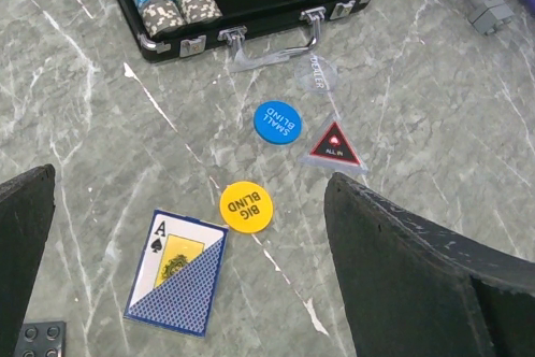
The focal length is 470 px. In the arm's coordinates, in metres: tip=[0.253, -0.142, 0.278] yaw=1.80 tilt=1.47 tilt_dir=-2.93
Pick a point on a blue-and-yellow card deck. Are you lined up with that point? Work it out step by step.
Blue-and-yellow card deck: at (172, 296)
Going straight down, the gripper lands at: (153, 321)
Error right in the image ≈ 0.014 m
Error up in the image ≈ 0.018 m
Image right, in the arm's axes = (cos(yaw), sin(yaw)) = (cos(1.80), sin(1.80)) = (-0.227, 0.974)
Image up, in the arm's axes = (-sin(yaw), cos(yaw)) = (-0.974, -0.227)
Move = error right × image right + error up × image up = 0.014 × (-0.227, 0.974) + 0.018 × (-0.974, -0.227) = (-0.021, 0.010) m
Target = tip + move = (0.253, -0.142) + (-0.021, 0.010) = (0.232, -0.132) m
Length of the move = √((-0.021)² + 0.010²) = 0.023 m
Lined up (within 0.02 m)? 0.023 ≥ 0.02, so no
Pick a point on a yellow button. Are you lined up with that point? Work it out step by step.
Yellow button: at (247, 208)
Going straight down, the gripper lands at: (153, 321)
Error right in the image ≈ 0.080 m
Error up in the image ≈ 0.104 m
Image right, in the arm's axes = (cos(yaw), sin(yaw)) = (cos(1.80), sin(1.80)) = (-0.227, 0.974)
Image up, in the arm's axes = (-sin(yaw), cos(yaw)) = (-0.974, -0.227)
Move = error right × image right + error up × image up = 0.080 × (-0.227, 0.974) + 0.104 × (-0.974, -0.227) = (-0.119, 0.054) m
Target = tip + move = (0.253, -0.142) + (-0.119, 0.054) = (0.134, -0.088) m
Length of the move = √((-0.119)² + 0.054²) = 0.131 m
Lined up (within 0.02 m)? 0.131 ≥ 0.02, so no
